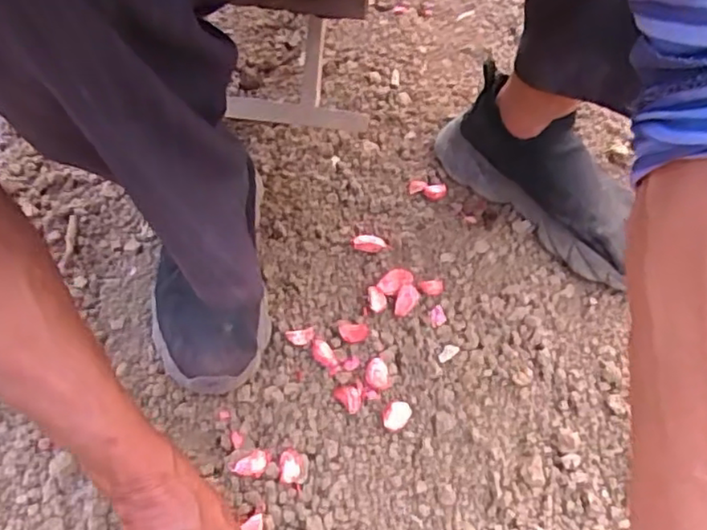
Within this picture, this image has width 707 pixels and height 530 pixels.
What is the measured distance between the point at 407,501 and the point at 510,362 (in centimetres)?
15.9

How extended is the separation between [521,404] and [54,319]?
397 mm

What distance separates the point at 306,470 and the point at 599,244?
346 mm

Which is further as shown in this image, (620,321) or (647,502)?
(620,321)

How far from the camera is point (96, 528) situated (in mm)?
508

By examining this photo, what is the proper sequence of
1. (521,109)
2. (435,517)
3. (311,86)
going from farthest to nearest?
(311,86) > (521,109) > (435,517)

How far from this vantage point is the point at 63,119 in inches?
10.85

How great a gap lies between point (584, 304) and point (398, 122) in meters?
0.30

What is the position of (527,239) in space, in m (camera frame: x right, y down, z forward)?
(0.181, -0.026, 0.664)

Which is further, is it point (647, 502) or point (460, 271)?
point (460, 271)

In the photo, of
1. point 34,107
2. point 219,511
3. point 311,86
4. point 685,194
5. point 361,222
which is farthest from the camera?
point 311,86

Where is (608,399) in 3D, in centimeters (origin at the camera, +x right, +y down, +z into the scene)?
(22.9, 12.1, 57.2)

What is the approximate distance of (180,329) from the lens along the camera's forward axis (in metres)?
0.56

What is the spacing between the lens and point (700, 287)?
0.20 metres

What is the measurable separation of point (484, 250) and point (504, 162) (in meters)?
0.09

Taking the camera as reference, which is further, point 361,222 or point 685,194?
point 361,222

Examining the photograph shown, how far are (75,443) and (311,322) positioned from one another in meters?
0.27

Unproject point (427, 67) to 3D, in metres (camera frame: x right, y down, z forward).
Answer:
(0.096, -0.256, 0.822)

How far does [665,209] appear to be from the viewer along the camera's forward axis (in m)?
0.21

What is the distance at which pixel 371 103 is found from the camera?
786 millimetres

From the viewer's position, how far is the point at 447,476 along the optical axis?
543 millimetres

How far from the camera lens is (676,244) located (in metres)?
0.21

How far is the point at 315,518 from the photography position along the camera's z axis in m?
0.52
